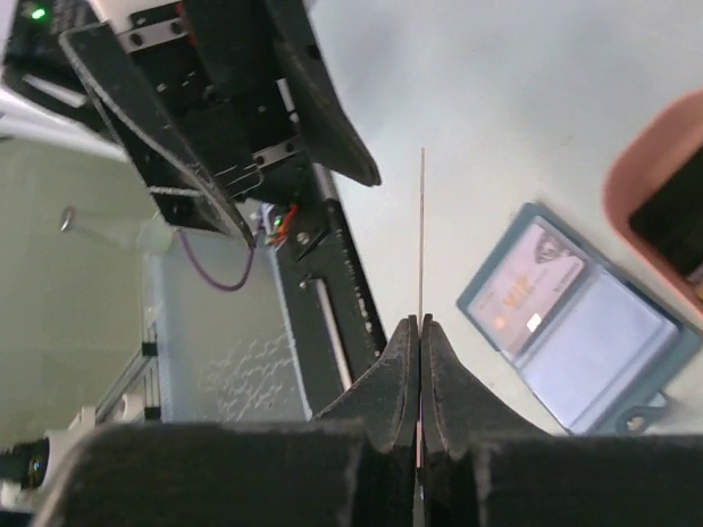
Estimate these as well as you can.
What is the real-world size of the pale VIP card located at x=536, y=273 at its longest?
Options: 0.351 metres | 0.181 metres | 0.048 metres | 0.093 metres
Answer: 0.093 metres
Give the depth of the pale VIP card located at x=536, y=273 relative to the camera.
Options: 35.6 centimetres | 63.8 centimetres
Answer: 35.6 centimetres
